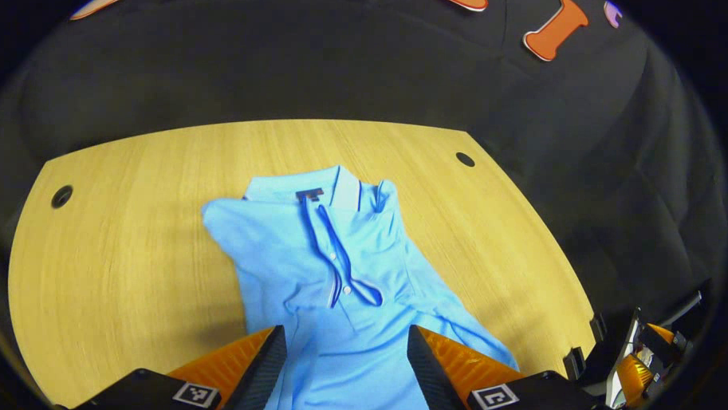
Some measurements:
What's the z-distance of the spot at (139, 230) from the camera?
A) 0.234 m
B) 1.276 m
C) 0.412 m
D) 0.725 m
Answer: A
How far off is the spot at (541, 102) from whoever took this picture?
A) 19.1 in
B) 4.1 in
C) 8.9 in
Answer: A
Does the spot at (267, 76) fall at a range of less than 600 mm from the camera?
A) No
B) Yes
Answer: B
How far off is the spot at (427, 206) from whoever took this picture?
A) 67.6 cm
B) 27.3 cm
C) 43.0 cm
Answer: C
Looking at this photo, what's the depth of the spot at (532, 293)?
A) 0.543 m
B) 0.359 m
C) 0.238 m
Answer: B
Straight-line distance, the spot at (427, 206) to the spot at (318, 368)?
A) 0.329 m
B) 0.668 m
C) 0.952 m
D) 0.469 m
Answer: A
